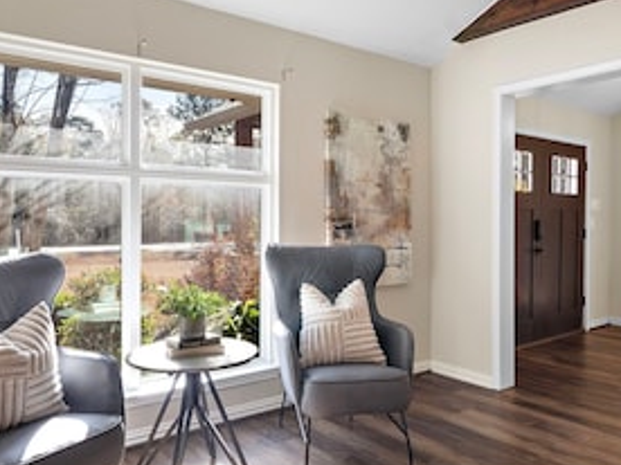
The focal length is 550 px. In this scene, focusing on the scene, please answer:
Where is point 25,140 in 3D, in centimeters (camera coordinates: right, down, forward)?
(-140, -46, 264)

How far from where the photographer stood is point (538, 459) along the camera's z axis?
2.82m

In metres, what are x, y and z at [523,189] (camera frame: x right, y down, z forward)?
(2.05, -0.42, 5.33)

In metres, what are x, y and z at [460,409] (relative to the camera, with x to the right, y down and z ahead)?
(0.95, 1.13, 3.54)

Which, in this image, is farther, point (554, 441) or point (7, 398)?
point (554, 441)

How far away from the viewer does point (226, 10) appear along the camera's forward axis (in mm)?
3201

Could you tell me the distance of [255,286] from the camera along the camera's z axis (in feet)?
11.6

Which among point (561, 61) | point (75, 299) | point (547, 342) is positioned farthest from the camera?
point (547, 342)

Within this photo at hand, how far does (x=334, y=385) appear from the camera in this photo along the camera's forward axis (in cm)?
263

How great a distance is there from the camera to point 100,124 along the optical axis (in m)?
2.87

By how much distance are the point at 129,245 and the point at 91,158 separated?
0.51 meters

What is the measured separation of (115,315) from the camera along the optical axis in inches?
116

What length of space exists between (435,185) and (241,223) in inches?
67.7

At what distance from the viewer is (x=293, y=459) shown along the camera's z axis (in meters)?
2.80

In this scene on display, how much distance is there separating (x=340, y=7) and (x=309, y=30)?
0.28 metres

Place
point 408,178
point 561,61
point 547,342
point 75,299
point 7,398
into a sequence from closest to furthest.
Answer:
1. point 7,398
2. point 75,299
3. point 561,61
4. point 408,178
5. point 547,342

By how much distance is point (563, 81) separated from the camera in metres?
3.62

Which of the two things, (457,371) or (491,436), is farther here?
(457,371)

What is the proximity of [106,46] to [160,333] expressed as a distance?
5.23ft

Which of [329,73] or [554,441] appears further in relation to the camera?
[329,73]

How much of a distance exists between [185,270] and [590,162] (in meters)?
4.90

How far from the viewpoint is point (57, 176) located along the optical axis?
271 centimetres

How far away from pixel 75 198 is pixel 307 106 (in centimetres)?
160
